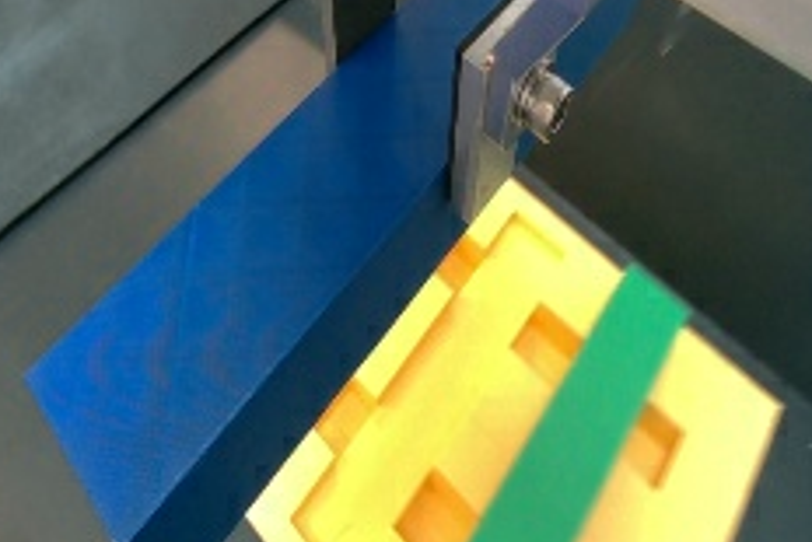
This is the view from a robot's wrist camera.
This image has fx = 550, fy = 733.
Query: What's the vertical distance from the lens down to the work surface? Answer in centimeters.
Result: 34.0
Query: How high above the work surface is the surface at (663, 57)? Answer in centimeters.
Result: 12.0
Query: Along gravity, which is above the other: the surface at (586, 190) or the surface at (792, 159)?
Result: surface at (792, 159)
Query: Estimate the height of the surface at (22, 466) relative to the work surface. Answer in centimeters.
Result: 0.0
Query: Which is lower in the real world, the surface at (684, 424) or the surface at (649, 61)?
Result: surface at (684, 424)
